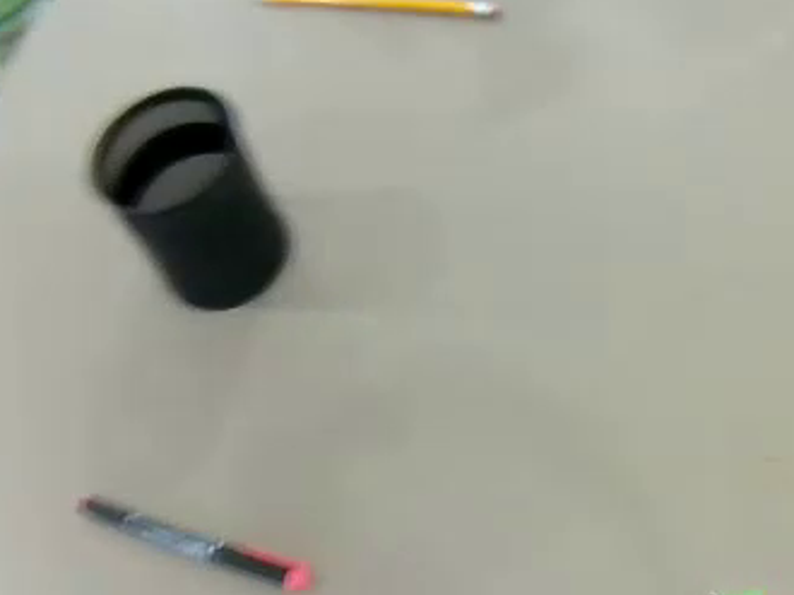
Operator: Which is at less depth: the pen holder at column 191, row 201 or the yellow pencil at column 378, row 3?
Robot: The pen holder
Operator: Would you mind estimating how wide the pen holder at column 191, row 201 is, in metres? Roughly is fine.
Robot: Roughly 0.07 metres
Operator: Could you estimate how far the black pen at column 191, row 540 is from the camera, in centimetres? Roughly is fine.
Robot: Roughly 43 centimetres
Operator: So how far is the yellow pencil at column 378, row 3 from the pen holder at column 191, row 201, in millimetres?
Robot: Roughly 259 millimetres
